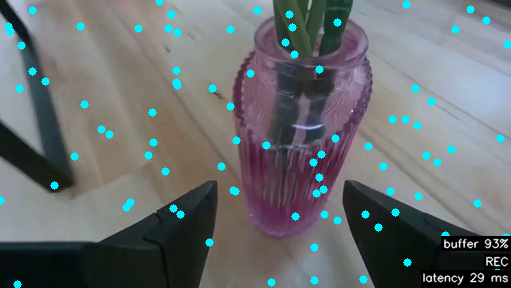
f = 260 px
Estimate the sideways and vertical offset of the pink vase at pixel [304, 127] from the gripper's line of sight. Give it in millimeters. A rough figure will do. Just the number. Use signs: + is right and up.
[3, 34]

